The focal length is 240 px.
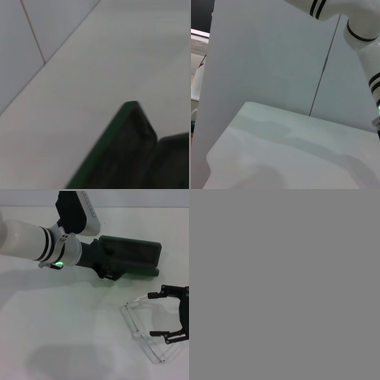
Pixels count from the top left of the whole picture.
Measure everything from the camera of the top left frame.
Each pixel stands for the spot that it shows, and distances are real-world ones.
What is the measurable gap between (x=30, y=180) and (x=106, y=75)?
200mm

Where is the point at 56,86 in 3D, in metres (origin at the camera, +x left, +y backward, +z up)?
(0.063, -0.398, 0.013)

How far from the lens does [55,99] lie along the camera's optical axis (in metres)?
0.373

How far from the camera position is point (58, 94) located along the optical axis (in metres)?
0.381

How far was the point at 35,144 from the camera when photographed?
0.315 m

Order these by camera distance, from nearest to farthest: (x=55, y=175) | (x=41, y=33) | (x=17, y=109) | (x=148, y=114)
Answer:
(x=55, y=175) → (x=148, y=114) → (x=17, y=109) → (x=41, y=33)

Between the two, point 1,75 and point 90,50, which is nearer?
point 1,75

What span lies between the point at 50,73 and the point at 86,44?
0.338 feet

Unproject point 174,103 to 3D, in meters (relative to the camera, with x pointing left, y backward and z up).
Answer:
(-0.110, -0.329, -0.012)

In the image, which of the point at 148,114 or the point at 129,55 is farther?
the point at 129,55

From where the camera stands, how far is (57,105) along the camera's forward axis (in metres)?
0.364

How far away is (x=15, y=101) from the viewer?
38.4 cm

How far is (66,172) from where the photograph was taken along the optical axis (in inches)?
10.92

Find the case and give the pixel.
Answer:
[148, 153]

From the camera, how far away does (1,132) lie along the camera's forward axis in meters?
0.341

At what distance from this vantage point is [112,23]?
532mm

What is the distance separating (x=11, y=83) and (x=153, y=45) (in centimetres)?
25.7

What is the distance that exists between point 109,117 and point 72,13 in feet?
0.934
